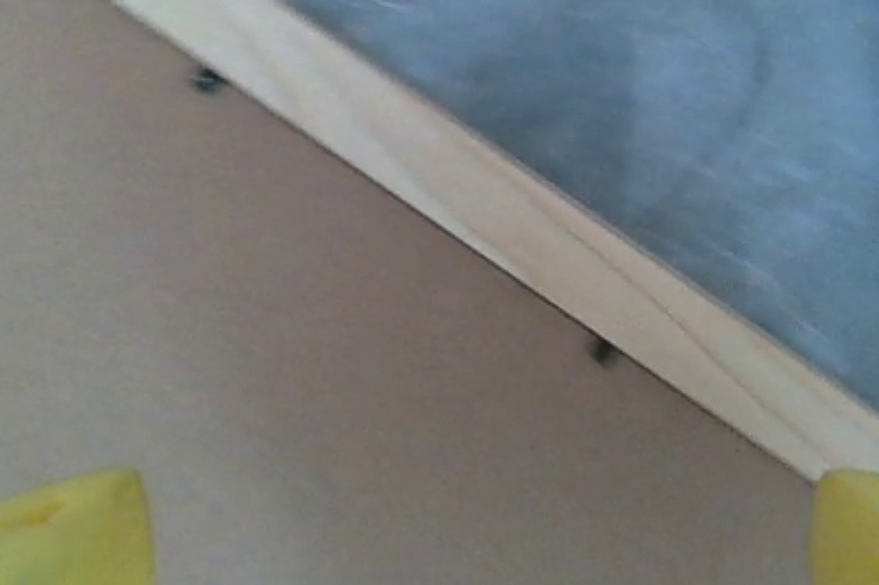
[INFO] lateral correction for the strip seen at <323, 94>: Left
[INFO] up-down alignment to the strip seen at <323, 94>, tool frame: 2.2 cm up
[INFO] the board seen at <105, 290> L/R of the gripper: Left
